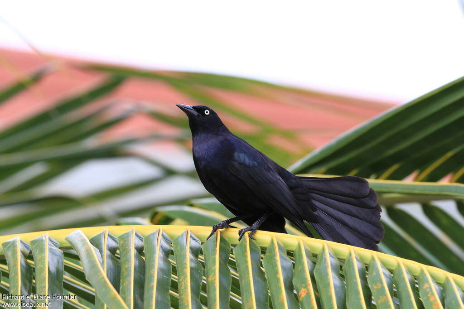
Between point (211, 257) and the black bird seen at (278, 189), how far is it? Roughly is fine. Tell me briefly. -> roughly 20 cm
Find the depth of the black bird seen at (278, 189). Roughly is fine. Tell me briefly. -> 83 cm.
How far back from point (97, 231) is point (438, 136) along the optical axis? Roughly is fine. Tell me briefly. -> Something like 14 cm.
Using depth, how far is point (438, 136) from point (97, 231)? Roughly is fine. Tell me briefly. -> 37 cm or so.
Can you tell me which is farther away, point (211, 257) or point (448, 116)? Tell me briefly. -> It would be point (448, 116).
